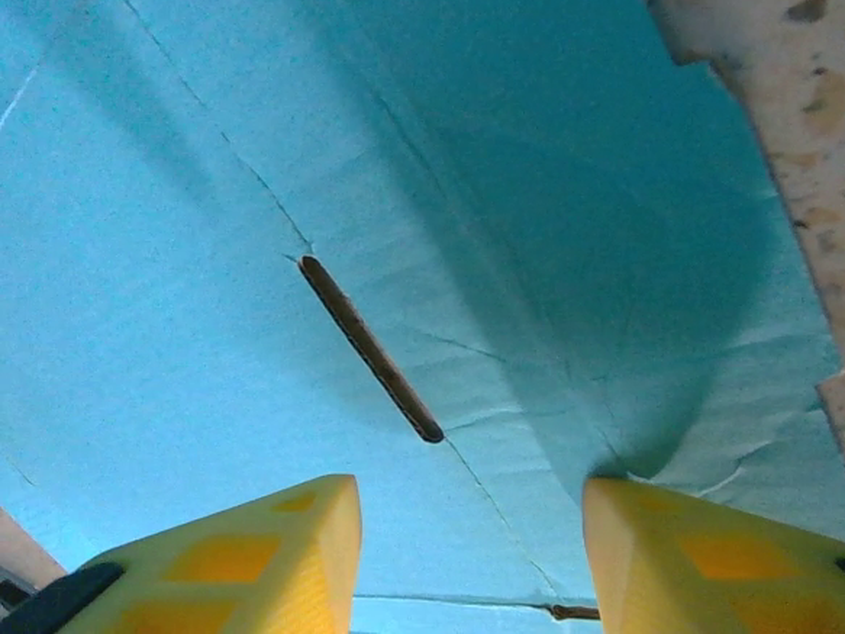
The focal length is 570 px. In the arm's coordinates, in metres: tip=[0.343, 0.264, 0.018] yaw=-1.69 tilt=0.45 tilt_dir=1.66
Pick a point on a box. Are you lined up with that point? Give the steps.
Box: at (363, 126)
Going straight down, the gripper lands at: (494, 466)
Gap right in the image ≈ -0.017 m
Gap up in the image ≈ 0.058 m
Image right, in the arm's axes = (cos(yaw), sin(yaw)) = (cos(-1.69), sin(-1.69)) = (-0.119, -0.993)
Image up, in the arm's axes = (-sin(yaw), cos(yaw)) = (0.993, -0.119)
Move = gap right × image right + gap up × image up = -0.017 × (-0.119, -0.993) + 0.058 × (0.993, -0.119) = (0.060, 0.010) m
New position = tip + move = (0.343, 0.264) + (0.060, 0.010) = (0.403, 0.274) m
Distance to move = √(0.060² + 0.010²) = 0.061 m
Lined up (within 0.02 m)? 0.061 ≥ 0.02, so no
